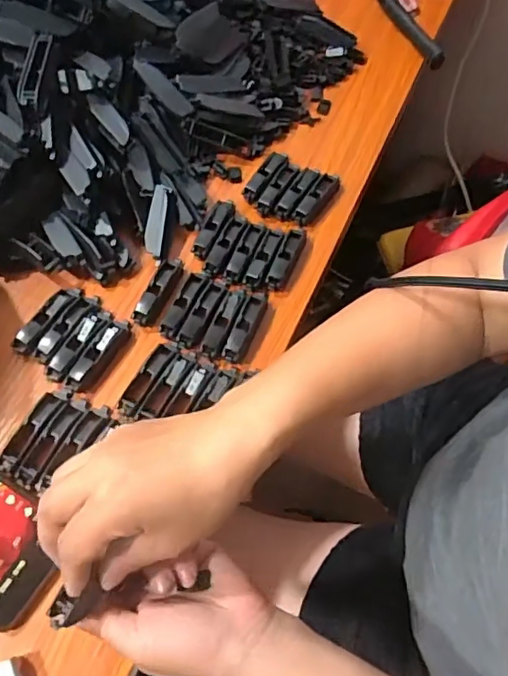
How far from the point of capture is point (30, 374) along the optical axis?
0.464 meters

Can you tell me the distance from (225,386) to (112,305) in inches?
5.20

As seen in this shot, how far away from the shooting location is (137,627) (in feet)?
1.011

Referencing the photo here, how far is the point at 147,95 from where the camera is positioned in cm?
54.0

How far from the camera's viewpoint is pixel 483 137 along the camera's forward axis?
3.633 feet

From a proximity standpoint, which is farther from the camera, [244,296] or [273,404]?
[244,296]

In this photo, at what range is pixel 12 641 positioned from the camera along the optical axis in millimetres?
377

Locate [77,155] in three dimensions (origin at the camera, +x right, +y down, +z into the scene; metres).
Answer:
(-0.152, -0.158, 0.485)

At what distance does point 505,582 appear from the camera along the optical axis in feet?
0.872

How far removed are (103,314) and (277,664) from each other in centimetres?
30.3

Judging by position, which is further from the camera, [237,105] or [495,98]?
[495,98]

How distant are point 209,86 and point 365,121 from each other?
17.7 cm

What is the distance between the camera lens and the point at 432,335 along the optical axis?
334 mm

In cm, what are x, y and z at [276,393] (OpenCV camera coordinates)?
(1.2, 3.0, 30.2)

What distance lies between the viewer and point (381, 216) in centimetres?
107.0

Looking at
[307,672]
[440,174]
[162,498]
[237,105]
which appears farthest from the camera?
[440,174]

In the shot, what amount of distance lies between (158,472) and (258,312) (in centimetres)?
23.9

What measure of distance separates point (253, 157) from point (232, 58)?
0.112 metres

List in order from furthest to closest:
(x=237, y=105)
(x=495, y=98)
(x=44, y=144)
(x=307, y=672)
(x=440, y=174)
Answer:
(x=440, y=174) → (x=495, y=98) → (x=237, y=105) → (x=44, y=144) → (x=307, y=672)

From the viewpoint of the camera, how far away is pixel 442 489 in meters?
0.429

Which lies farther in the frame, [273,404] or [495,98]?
[495,98]

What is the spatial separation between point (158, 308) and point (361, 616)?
1.050 ft

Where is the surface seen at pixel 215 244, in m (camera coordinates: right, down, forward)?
(-0.034, -0.085, 0.504)
